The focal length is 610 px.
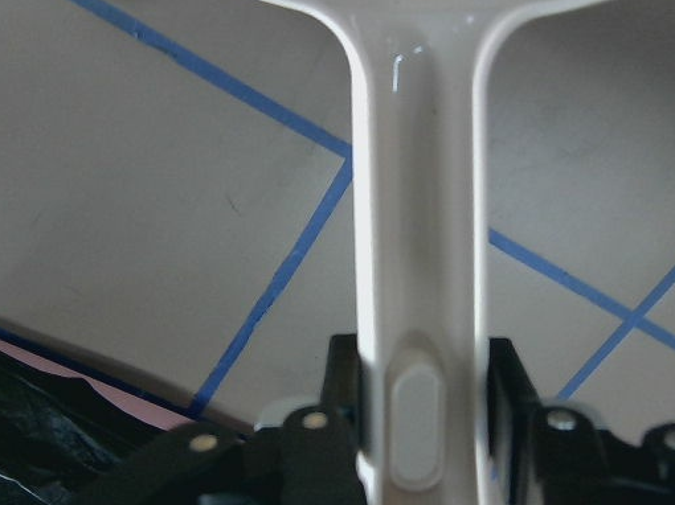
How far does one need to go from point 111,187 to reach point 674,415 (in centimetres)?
42.4

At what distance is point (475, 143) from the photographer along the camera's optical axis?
0.14 metres

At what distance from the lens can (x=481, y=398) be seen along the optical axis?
142 mm

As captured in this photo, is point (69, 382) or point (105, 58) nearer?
point (105, 58)

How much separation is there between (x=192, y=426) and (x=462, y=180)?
78mm

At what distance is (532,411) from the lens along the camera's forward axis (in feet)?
0.37

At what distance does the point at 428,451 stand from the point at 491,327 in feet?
0.95

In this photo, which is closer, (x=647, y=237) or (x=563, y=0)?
(x=563, y=0)

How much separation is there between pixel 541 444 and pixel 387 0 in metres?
0.10

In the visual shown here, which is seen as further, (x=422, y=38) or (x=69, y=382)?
(x=69, y=382)

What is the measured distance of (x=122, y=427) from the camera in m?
0.41

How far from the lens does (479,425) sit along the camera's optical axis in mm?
143

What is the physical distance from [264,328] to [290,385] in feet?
0.16

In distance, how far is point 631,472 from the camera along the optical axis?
0.10 metres

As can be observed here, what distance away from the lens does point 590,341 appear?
424 mm

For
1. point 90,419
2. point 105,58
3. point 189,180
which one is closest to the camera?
point 105,58

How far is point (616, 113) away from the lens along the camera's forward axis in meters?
0.37

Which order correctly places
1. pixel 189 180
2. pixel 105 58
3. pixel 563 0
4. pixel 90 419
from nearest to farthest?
pixel 563 0 < pixel 105 58 < pixel 189 180 < pixel 90 419

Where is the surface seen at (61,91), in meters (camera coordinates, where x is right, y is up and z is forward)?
(-0.157, 0.092, 0.358)

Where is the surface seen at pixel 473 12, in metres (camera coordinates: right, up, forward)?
(0.031, 0.054, 0.135)

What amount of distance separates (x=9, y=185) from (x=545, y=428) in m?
0.37

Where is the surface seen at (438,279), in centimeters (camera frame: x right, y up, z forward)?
(2.4, -0.6, 14.2)

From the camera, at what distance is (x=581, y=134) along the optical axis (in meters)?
0.37
